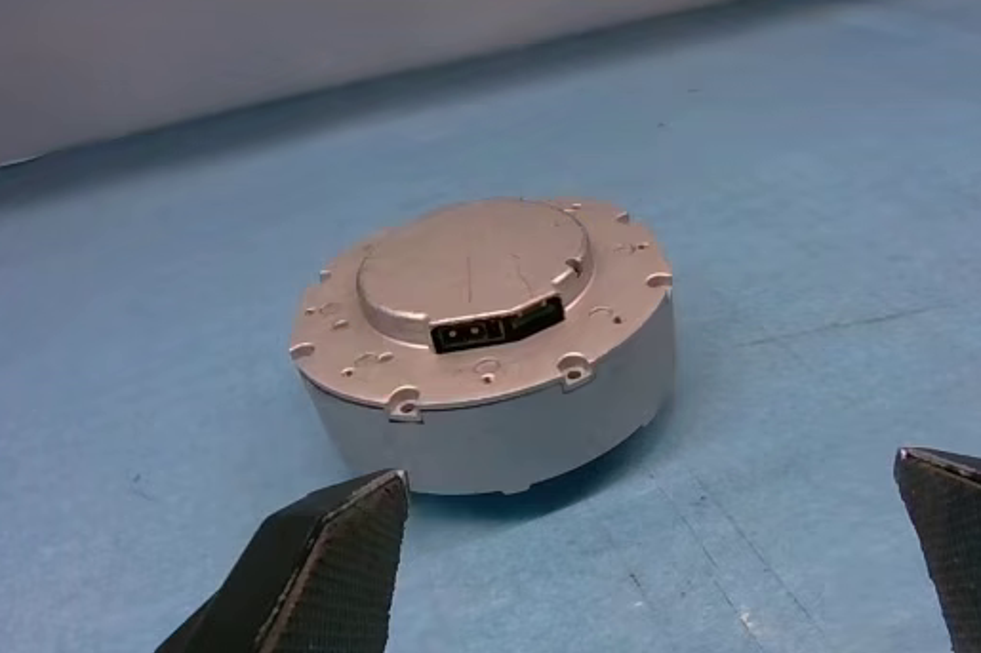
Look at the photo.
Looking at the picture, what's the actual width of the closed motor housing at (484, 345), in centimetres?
9.2 cm
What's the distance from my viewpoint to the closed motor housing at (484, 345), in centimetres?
17.2 cm
